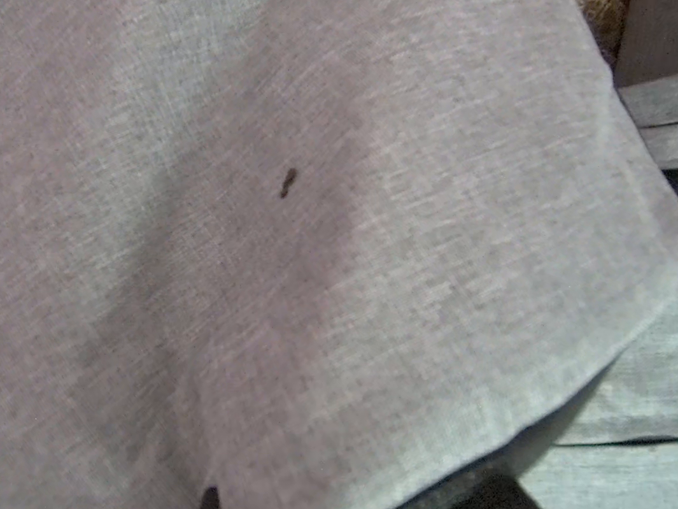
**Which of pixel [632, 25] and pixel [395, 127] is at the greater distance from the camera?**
Pixel [632, 25]

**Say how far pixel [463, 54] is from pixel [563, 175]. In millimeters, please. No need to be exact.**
30 mm

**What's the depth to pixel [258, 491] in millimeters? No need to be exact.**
77 mm

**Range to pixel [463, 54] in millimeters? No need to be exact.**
98 mm

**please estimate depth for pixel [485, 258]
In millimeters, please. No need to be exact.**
86 mm

